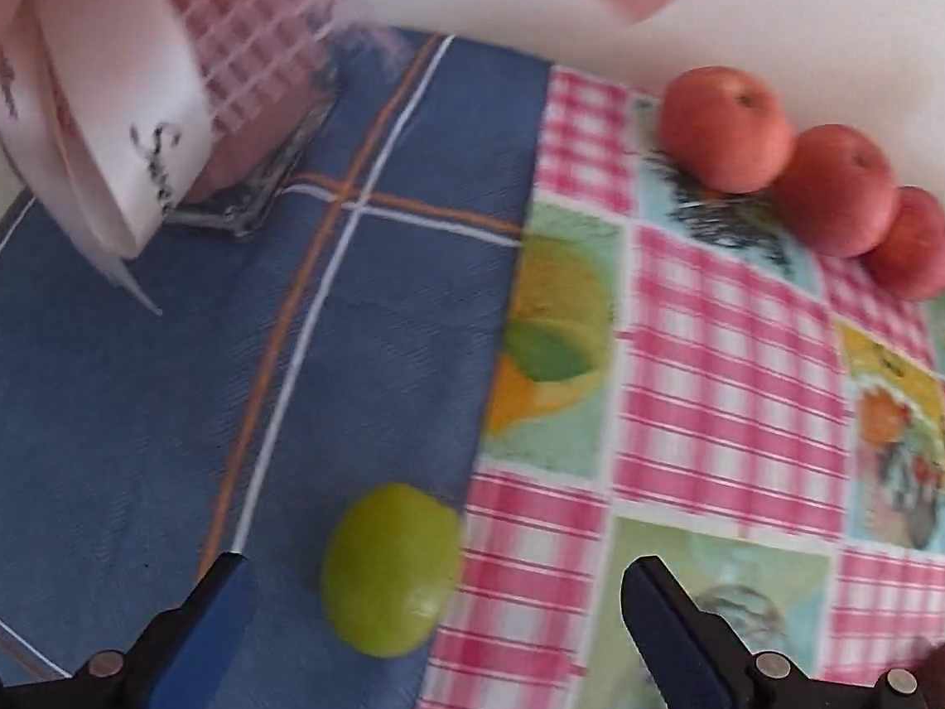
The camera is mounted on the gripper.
the depth at the pink wrapped bouquet? (in centimeters) Reply in plain English.
Seen from the camera, the pink wrapped bouquet lies at a depth of 6.8 centimetres.

I'd like to know the width of the green lime. (in centimeters) Reply in plain English.
To grasp the green lime, the gripper must open about 3.6 centimetres.

need distance the pink wrapped bouquet at (161,40) to the blue cloth at (95,414)
(in centimeters) Reply in plain English.
The straight-line distance between the pink wrapped bouquet and the blue cloth is 14.6 centimetres.

Depth estimate for the green lime, please. (in centimeters) Reply in plain English.
The green lime has a depth from the camera of 12.8 centimetres.

